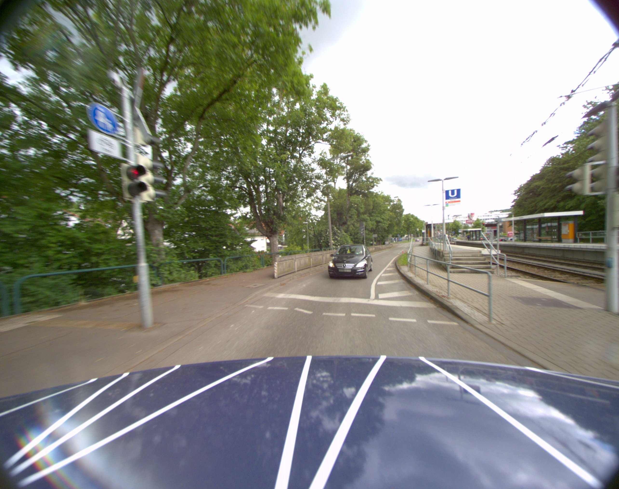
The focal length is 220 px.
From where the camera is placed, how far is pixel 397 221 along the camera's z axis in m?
55.8

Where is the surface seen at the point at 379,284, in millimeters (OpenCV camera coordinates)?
(2825, 1623, 8878)

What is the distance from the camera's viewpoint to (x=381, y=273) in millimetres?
11925

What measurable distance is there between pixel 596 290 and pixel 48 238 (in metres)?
15.3

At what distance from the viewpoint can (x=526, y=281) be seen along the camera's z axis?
7881 mm

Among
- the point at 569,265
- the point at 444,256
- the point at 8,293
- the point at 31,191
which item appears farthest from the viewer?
the point at 569,265

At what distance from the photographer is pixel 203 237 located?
36.7ft

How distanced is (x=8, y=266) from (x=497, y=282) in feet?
47.4

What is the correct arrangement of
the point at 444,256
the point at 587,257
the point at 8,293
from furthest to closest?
the point at 587,257
the point at 444,256
the point at 8,293

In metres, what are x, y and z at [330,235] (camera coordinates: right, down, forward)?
(2.39, -0.97, 24.64)

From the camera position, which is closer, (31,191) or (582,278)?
(31,191)

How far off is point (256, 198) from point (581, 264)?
71.7ft

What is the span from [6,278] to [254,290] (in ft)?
21.5

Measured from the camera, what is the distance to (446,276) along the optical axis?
9.69 meters

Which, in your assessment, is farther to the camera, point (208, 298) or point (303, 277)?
point (303, 277)

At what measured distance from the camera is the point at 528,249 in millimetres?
23730

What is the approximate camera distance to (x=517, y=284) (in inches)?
294

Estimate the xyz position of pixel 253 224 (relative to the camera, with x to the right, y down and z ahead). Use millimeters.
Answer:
(-4514, -1619, 17595)

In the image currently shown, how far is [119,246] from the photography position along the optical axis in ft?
25.9

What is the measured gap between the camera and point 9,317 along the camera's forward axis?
16.3 feet

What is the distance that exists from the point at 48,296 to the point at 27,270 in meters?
1.44

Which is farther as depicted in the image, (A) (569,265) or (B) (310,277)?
(A) (569,265)

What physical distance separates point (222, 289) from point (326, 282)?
420 centimetres
